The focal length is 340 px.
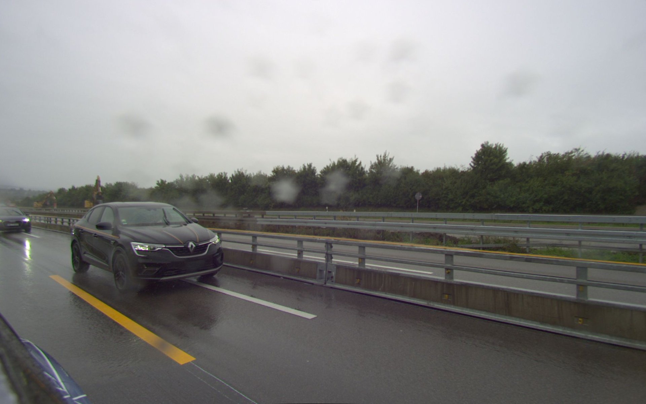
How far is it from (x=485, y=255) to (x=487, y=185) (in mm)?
29346

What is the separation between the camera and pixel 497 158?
35.4 m

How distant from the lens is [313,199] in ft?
168

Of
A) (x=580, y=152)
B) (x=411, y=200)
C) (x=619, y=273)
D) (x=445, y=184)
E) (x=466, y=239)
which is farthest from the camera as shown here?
(x=411, y=200)

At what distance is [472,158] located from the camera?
37.9 metres

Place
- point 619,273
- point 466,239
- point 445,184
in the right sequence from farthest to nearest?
1. point 445,184
2. point 466,239
3. point 619,273

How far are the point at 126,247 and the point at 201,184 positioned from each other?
69.2 m

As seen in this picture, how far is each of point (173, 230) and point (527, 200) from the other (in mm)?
34089

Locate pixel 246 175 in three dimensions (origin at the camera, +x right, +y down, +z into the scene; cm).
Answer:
(-1349, -457, 6318)

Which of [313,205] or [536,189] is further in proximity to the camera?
[313,205]

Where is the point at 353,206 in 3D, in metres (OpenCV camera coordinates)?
(4.93, 0.74, 46.43)

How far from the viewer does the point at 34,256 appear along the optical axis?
378 inches

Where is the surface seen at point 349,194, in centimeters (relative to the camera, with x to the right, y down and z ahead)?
(447, -95, 4743)

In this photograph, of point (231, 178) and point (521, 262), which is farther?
point (231, 178)

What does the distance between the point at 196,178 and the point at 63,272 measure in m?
71.2

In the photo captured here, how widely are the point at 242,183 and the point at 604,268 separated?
57.7 metres

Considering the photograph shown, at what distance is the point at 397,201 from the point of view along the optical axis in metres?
41.8

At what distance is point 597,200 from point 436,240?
24846mm

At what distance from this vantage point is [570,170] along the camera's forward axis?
30.9 metres

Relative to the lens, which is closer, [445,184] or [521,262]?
[521,262]

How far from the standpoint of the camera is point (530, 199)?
1257 inches

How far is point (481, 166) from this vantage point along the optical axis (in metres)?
36.3

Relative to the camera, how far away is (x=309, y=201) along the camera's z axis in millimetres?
51115
